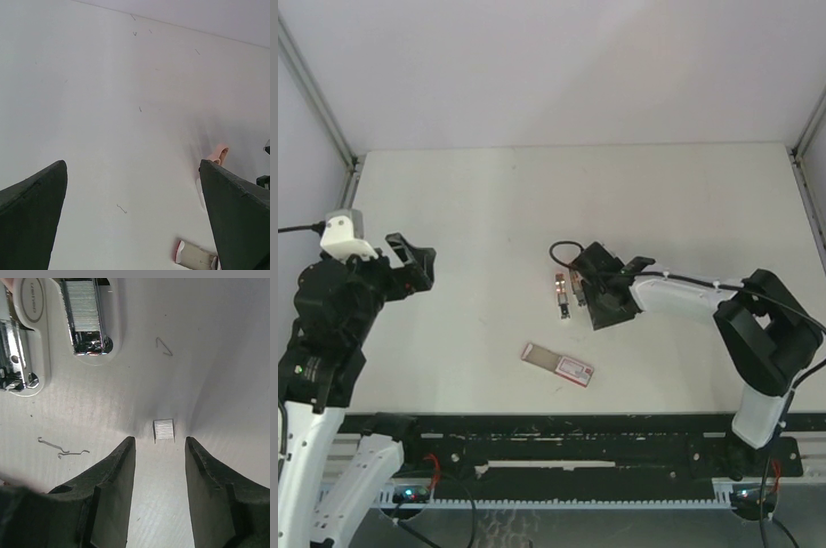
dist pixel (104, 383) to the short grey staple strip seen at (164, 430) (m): 0.05
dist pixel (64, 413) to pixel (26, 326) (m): 0.05
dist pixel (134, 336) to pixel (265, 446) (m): 0.11
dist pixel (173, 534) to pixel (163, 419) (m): 0.11
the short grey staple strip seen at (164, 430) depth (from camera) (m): 0.15
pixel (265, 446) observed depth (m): 0.15
